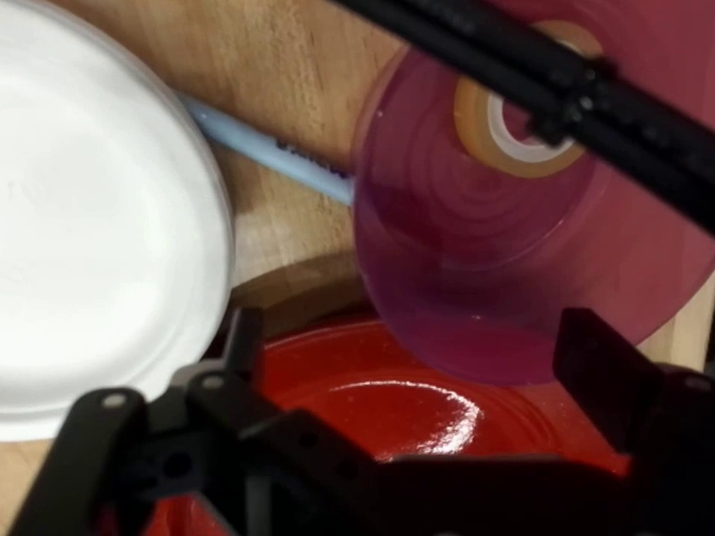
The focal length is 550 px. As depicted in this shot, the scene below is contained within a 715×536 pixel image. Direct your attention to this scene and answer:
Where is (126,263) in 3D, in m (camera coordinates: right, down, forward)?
(-0.080, -0.002, 0.184)

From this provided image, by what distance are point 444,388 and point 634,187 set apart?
10.7cm

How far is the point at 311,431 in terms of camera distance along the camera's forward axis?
0.091 metres

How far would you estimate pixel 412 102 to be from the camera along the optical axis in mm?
174

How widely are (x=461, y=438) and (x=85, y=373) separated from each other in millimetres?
164

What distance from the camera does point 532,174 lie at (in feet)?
0.598

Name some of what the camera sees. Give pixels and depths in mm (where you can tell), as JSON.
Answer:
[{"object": "pale blue pen", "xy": [269, 151], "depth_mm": 179}, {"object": "ring", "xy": [481, 132]}, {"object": "pink bowl", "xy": [489, 231], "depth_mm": 204}, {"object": "red plate", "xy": [325, 372], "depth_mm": 218}]

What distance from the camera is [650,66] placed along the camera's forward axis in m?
0.175

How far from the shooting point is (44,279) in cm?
18.2

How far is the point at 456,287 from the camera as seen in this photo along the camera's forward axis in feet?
0.665

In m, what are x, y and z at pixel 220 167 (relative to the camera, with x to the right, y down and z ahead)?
(-0.047, -0.035, 0.186)

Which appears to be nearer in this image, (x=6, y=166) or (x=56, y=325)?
(x=6, y=166)

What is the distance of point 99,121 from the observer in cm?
15.7

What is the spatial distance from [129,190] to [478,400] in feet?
0.553

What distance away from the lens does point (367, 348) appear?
0.216 metres

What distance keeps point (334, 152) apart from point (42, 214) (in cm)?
9.9

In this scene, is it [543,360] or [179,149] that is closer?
[179,149]

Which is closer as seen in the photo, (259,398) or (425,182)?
(259,398)
